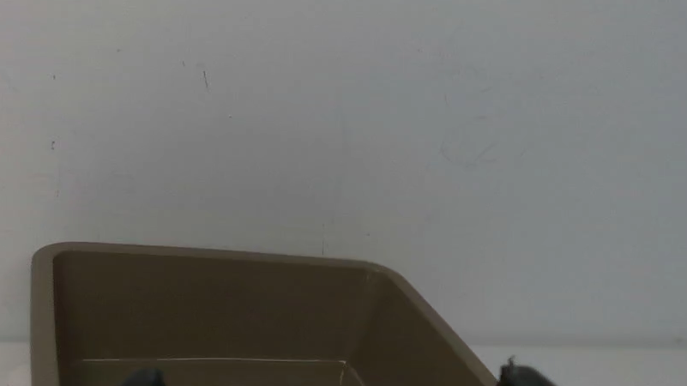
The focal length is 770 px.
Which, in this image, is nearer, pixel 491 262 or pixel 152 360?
pixel 152 360

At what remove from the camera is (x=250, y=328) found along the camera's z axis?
634mm

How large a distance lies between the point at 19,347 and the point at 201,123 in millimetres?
234

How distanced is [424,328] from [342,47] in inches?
8.87

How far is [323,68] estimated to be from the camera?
1.973ft

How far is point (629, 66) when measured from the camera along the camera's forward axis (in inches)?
27.99

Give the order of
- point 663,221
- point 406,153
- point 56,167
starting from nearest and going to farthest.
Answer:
point 56,167
point 406,153
point 663,221

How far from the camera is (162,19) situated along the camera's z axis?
1.774 feet

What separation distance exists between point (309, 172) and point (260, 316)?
0.13 meters

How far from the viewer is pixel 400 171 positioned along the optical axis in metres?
0.67

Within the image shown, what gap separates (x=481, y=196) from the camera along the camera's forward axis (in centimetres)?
71.2

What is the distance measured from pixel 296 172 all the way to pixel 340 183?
4.2 cm

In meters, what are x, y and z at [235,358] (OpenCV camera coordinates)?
(-0.090, 0.138, 0.639)

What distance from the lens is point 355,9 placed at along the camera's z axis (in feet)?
1.94

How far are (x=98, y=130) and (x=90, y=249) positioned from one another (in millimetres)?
86

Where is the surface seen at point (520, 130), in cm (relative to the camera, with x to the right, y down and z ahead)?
(15.7, -5.5, 69.7)

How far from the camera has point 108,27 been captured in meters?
0.53

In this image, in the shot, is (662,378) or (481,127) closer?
(481,127)

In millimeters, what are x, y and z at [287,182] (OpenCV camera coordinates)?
(-46, -9, 632)

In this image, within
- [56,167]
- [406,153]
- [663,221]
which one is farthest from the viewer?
[663,221]

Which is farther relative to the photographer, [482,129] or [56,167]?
[482,129]

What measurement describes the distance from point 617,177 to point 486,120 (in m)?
0.17

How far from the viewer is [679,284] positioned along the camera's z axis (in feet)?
2.85
